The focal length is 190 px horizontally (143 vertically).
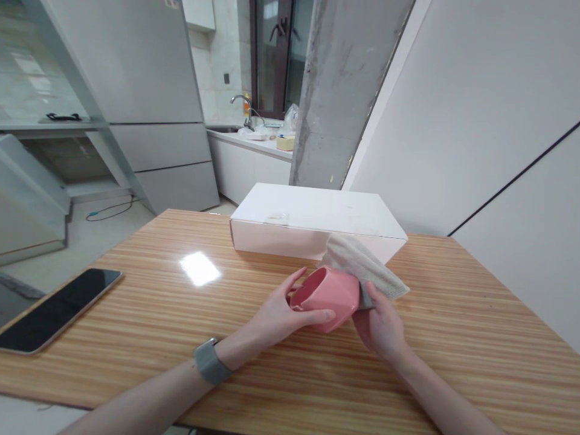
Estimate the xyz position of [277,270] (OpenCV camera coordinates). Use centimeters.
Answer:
(-2.7, 14.8, 40.3)

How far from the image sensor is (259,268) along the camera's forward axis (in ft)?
1.327

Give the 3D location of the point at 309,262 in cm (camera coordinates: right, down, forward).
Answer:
(4.2, 13.2, 42.3)

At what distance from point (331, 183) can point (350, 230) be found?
39.8cm

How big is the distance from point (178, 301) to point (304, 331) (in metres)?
0.227

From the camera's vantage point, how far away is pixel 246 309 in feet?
1.056

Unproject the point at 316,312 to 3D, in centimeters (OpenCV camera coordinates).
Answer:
(3.2, 15.2, 23.3)

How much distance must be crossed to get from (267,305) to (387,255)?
268 mm

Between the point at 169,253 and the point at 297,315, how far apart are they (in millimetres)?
346

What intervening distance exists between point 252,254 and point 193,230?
0.191m

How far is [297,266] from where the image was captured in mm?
417

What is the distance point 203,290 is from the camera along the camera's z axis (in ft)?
1.170

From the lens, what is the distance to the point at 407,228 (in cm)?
84.1

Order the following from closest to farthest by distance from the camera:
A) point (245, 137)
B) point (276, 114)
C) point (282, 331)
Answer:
point (282, 331) < point (245, 137) < point (276, 114)

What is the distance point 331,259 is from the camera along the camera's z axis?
0.363m

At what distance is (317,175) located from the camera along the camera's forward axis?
0.748 m

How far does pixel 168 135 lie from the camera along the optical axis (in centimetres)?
115.5

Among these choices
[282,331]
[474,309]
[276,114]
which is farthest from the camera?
[276,114]

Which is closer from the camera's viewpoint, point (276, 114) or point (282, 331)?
point (282, 331)

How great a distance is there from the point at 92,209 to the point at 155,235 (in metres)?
1.984

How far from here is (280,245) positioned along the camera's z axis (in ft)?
1.348
